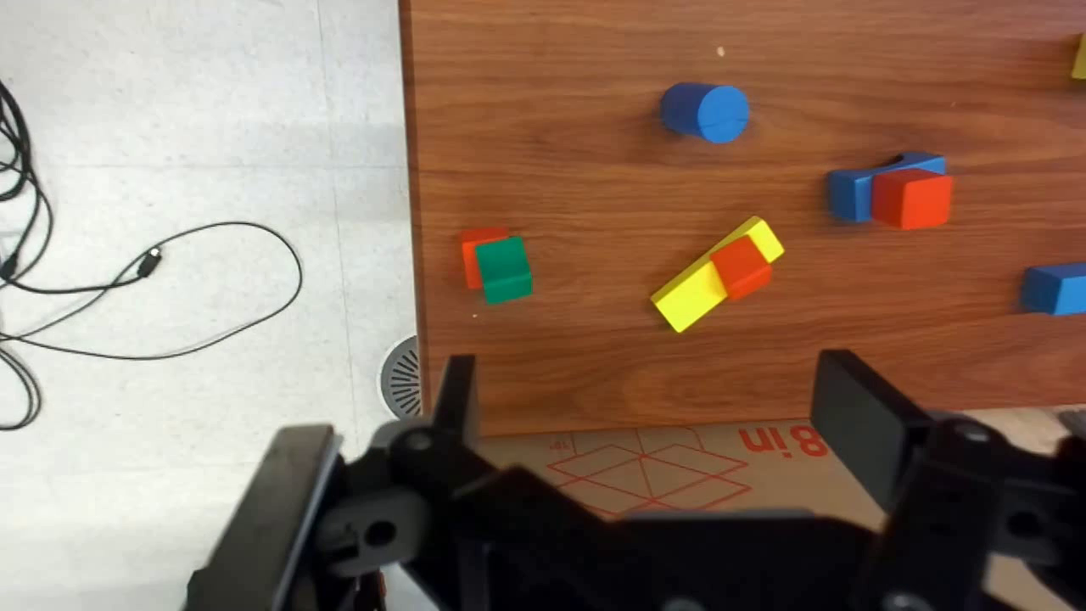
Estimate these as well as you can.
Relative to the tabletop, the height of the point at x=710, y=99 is 6.1 centimetres.
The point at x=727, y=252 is 1.9 centimetres above the tabletop.
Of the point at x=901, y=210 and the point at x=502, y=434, the point at x=901, y=210 is higher.
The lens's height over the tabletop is 39.5 centimetres.
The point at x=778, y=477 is 3.6 centimetres above the tabletop.
